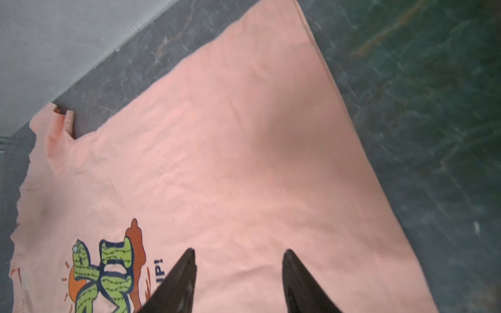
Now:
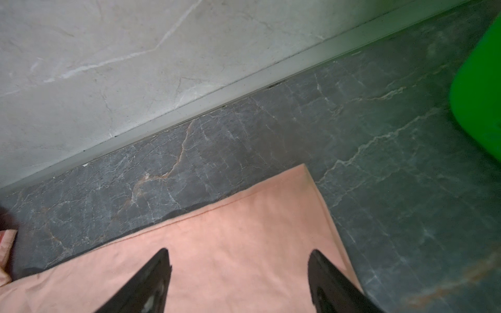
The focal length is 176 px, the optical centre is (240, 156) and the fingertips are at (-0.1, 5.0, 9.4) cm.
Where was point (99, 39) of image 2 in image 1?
out of view
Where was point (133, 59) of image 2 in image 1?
out of view
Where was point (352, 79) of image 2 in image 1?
out of view
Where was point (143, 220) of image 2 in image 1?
[165, 70]
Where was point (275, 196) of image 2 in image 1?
[263, 13]
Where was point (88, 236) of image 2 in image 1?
[127, 97]
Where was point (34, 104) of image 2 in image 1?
out of view
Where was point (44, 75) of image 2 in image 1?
out of view
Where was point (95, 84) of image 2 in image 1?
out of view
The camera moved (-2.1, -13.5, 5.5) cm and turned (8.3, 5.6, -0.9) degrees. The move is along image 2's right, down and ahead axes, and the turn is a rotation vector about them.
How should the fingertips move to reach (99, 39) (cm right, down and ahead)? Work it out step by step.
Same point in image 1: out of view, so can't triangulate
Estimated depth ≈ 13.2 cm
Right of the camera ≈ -10.5 cm
Down from the camera ≈ -8.3 cm
Offset = (right, down, depth) − fingertips = (-10.5, -8.3, 13.2) − (-0.1, 5.0, 9.4) = (-10.4, -13.3, 3.8) cm
Between the fingers? no
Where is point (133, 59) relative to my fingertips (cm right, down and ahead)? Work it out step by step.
Same point in image 1: out of view, so can't triangulate
Estimated depth ≈ 15.2 cm
Right of the camera ≈ -9.2 cm
Down from the camera ≈ -7.9 cm
Offset = (right, down, depth) − fingertips = (-9.2, -7.9, 15.2) − (-0.1, 5.0, 9.4) = (-9.1, -12.9, 5.8) cm
Between the fingers? no
